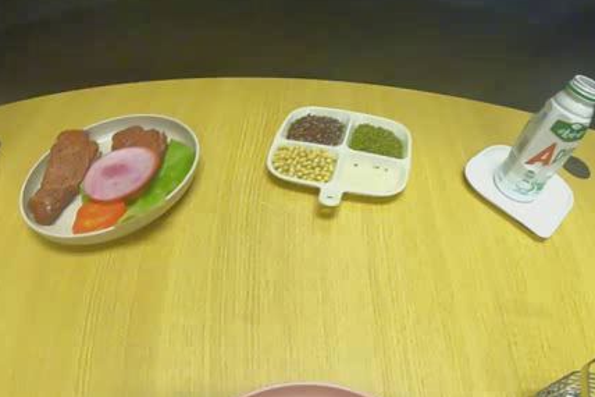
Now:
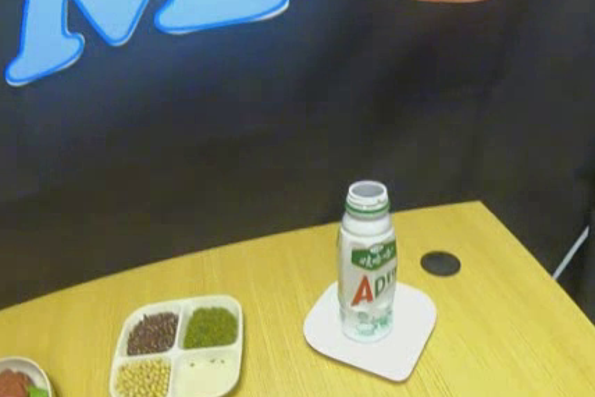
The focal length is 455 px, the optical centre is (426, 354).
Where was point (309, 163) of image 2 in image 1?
[496, 51]
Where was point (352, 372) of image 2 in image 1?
[501, 218]
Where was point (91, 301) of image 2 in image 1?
[244, 91]
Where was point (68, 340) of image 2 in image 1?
[214, 116]
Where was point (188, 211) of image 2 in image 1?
[374, 42]
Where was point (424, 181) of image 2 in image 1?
hidden
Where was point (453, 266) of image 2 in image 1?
[584, 173]
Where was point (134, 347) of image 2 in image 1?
[296, 134]
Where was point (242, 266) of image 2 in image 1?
[405, 107]
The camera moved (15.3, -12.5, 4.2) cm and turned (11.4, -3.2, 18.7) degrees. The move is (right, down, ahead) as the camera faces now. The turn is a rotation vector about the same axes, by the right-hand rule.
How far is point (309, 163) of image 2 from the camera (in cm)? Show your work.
Match in image 1: (496, 51)
Lens distortion: too large to triangulate
Depth ≈ 58.7 cm
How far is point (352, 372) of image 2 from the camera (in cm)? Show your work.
Match in image 1: (501, 218)
Lens distortion: too large to triangulate
Depth ≈ 49.9 cm
